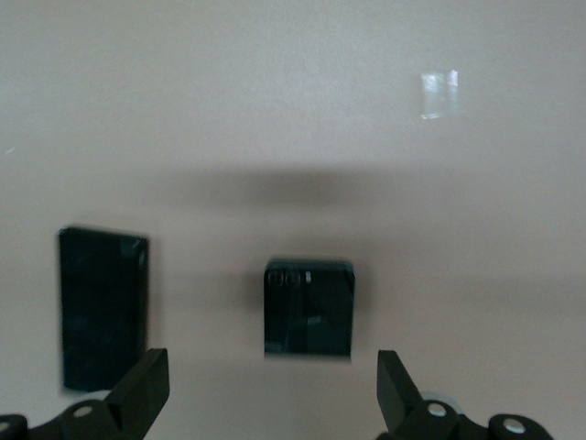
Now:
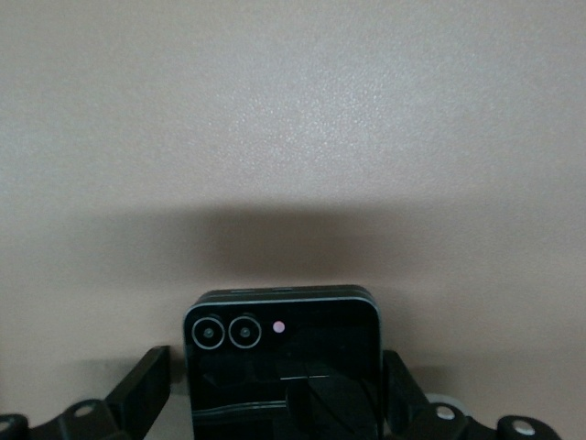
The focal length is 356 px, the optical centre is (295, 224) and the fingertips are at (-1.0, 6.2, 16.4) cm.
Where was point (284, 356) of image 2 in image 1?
[310, 293]
